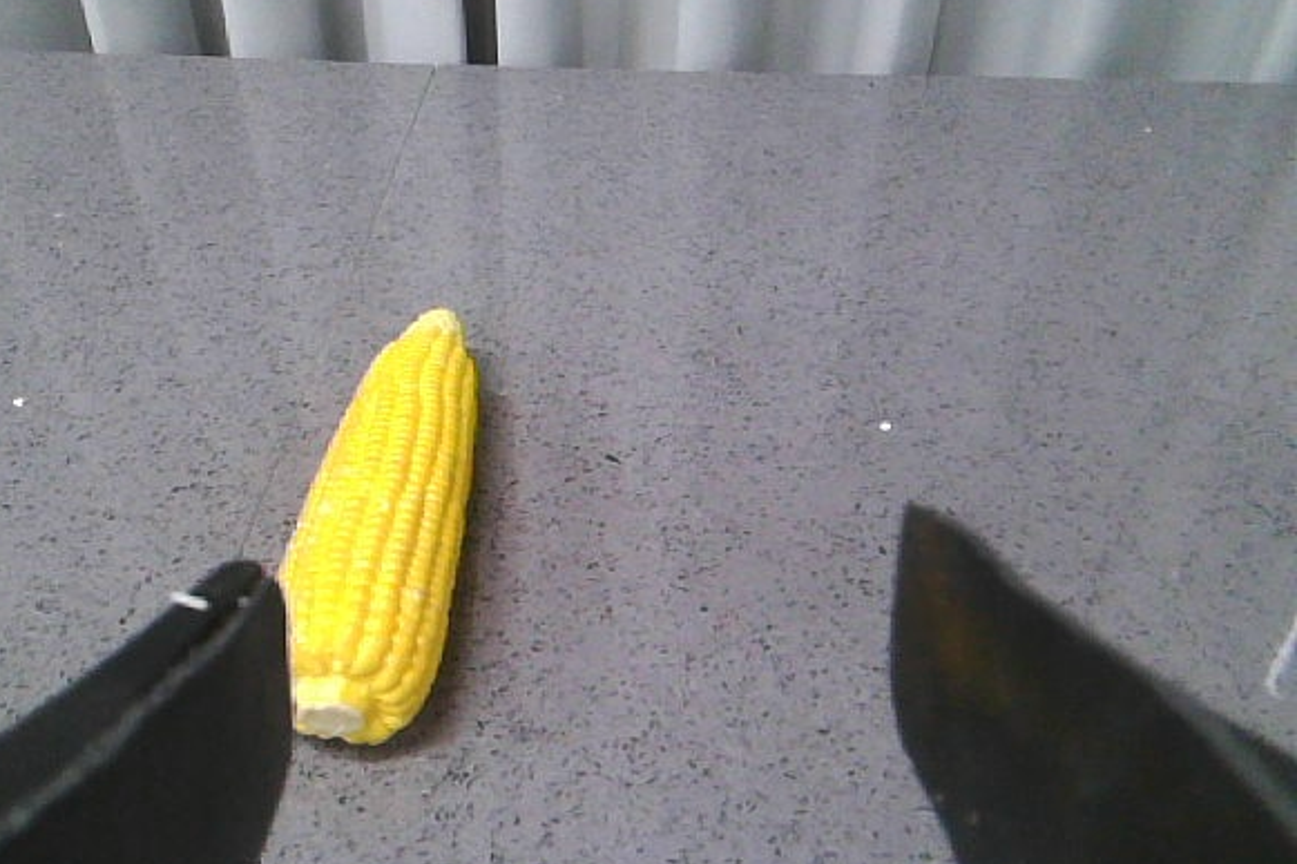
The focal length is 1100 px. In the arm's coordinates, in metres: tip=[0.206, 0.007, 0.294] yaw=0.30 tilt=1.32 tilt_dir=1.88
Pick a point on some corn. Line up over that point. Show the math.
Corn: at (371, 559)
Where the gripper would land: below the picture
Error right in the picture: about -0.065 m
Error up in the picture: about 0.137 m
Picture right, in the arm's axes = (cos(yaw), sin(yaw)) = (cos(0.30), sin(0.30)) = (0.955, 0.296)
Picture up, in the arm's axes = (-sin(yaw), cos(yaw)) = (-0.296, 0.955)
Move = error right * picture right + error up * picture up = -0.065 * (0.955, 0.296) + 0.137 * (-0.296, 0.955) = (-0.103, 0.112) m
New position = tip + move = (0.206, 0.007) + (-0.103, 0.112) = (0.103, 0.119) m
Distance to move = sqrt((-0.103)^2 + 0.112^2) = 0.152 m
Lined up before the move (within 0.02 m)? 0.152 >= 0.02, so no
